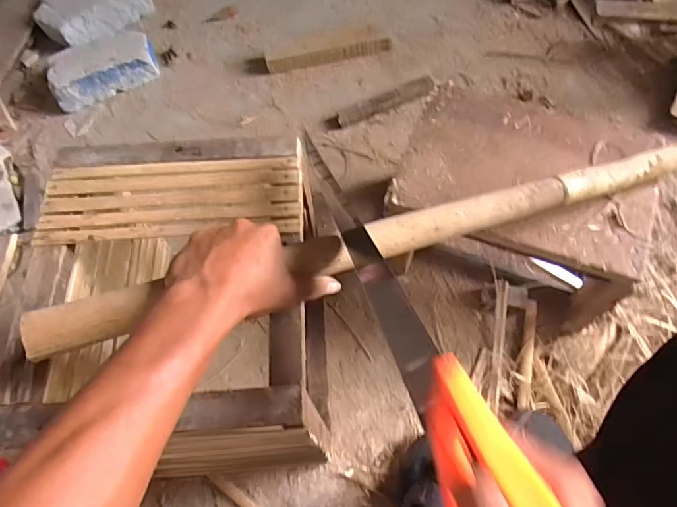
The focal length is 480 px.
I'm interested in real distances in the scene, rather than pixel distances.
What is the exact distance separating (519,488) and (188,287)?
0.25 metres

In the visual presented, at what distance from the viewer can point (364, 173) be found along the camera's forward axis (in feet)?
2.94

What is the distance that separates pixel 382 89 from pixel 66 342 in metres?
0.79

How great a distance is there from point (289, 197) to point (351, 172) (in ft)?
1.35

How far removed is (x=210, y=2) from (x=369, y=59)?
454 mm

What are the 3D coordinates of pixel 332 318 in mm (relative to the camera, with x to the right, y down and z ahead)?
(-8, 104, 778)

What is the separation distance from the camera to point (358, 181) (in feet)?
2.92

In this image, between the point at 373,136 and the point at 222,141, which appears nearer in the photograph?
the point at 222,141

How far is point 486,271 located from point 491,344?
0.12 meters

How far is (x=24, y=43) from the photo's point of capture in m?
1.14

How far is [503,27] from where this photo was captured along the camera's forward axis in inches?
40.41

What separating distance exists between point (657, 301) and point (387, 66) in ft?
2.24

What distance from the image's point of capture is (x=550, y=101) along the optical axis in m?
0.94

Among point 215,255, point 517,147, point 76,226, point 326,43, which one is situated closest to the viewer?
point 215,255

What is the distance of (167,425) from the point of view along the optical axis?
29.7 cm

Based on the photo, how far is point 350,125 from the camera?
946 millimetres

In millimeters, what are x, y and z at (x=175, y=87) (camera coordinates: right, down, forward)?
(-345, -356, 1058)

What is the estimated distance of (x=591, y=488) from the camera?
0.23 meters

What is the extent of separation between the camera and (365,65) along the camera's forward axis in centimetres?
101.7

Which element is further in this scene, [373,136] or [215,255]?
[373,136]

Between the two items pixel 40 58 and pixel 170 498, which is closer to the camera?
pixel 170 498

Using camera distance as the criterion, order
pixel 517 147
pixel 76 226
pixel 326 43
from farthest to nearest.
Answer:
pixel 326 43, pixel 517 147, pixel 76 226

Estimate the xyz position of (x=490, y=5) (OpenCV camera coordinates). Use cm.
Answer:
(34.3, -55.8, 106.1)
